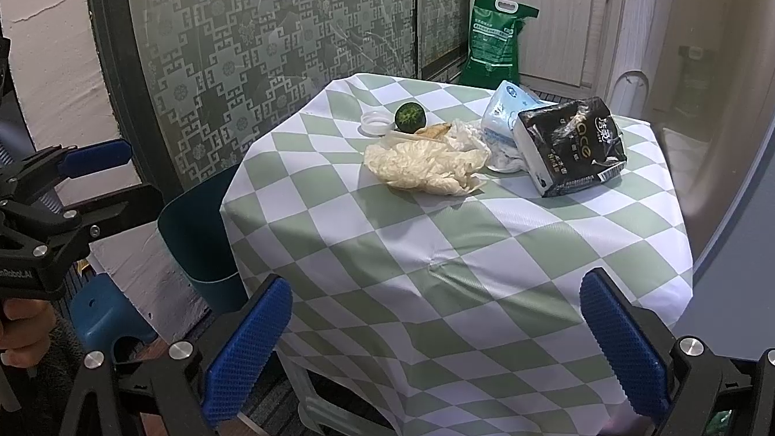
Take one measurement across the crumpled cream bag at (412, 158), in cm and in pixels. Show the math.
Physical size ≈ 7.7 cm
Edges: (363, 158), (490, 158)
Size in the image = 490 − 363 = 127 px
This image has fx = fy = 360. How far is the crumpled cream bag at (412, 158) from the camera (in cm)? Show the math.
Depth = focal length × physical size ÷ size in the image = 360 × 7.7 ÷ 127 = 21.8 cm
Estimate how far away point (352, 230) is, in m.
0.200
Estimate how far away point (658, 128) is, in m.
0.297
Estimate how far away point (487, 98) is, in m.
0.332
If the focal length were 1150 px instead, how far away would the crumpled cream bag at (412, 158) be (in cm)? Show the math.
Depth = focal length × physical size ÷ size in the image = 1150 × 7.7 ÷ 127 = 69.7 cm
